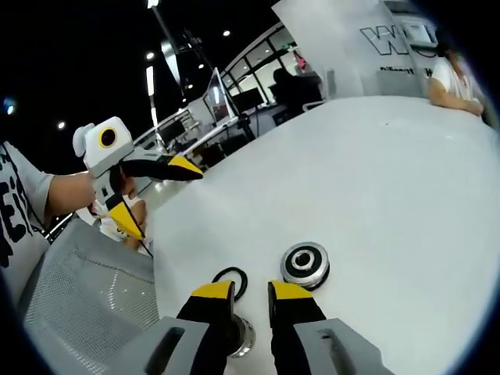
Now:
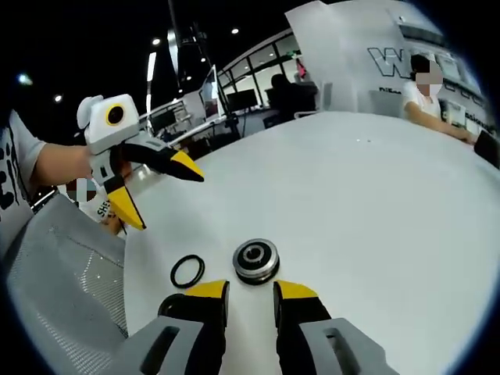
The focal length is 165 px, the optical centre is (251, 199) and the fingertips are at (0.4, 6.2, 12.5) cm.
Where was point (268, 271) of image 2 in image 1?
[319, 277]
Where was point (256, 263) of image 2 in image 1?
[307, 270]
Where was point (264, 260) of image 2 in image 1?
[315, 266]
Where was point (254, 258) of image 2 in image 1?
[304, 265]
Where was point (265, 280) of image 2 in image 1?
[315, 287]
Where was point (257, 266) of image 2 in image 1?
[308, 272]
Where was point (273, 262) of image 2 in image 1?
[325, 267]
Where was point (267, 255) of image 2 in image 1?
[318, 260]
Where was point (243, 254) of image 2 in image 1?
[291, 261]
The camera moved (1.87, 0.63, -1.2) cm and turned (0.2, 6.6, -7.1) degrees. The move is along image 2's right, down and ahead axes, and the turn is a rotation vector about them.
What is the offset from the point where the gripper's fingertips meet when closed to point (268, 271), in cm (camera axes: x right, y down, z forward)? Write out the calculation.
In image 1: (319, 277)
Lens distortion: too large to triangulate
Depth by eye ≈ 12.8 cm
Right of the camera ≈ 1.4 cm
Down from the camera ≈ 6.0 cm
From the fingertips = (right, down, depth) − fingertips = (1.4, 6.0, 12.8) − (0.4, 6.2, 12.5) = (1.0, -0.2, 0.3) cm
Would closing now pinch that exact spot? yes
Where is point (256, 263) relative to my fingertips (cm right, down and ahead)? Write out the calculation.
In image 1: (307, 270)
Lens distortion: too large to triangulate
Depth by eye ≈ 13.3 cm
Right of the camera ≈ 0.4 cm
Down from the camera ≈ 5.5 cm
From the fingertips = (right, down, depth) − fingertips = (0.4, 5.5, 13.3) − (0.4, 6.2, 12.5) = (0.0, -0.7, 0.8) cm
Would closing now pinch that exact spot? maybe
